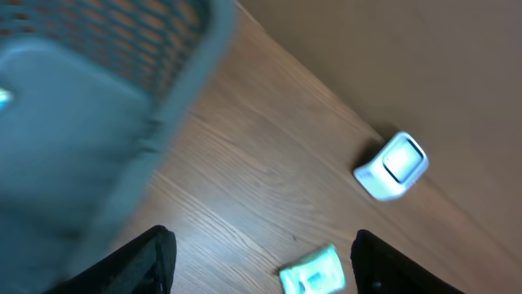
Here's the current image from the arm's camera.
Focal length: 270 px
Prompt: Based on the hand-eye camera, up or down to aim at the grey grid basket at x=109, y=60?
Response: Up

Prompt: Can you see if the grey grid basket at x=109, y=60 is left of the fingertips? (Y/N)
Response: Y

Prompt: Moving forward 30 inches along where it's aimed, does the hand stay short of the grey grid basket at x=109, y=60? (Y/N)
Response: N

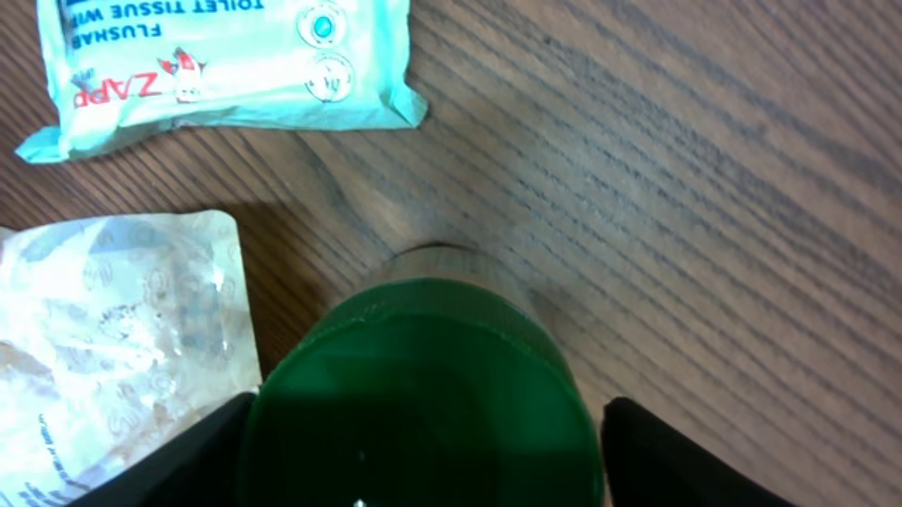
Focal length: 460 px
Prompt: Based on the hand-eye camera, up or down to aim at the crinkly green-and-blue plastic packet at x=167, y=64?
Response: Up

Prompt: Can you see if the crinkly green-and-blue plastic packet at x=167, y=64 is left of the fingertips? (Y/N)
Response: Y

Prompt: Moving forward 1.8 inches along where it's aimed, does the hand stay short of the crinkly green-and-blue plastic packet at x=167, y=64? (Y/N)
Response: Y

